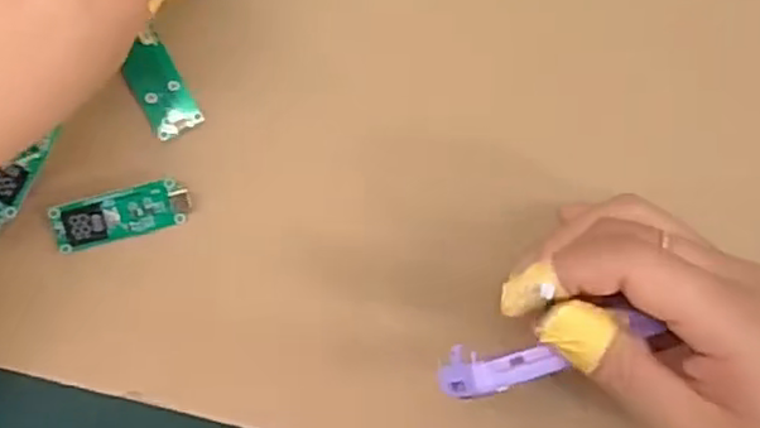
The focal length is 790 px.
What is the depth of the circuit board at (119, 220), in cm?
29.7
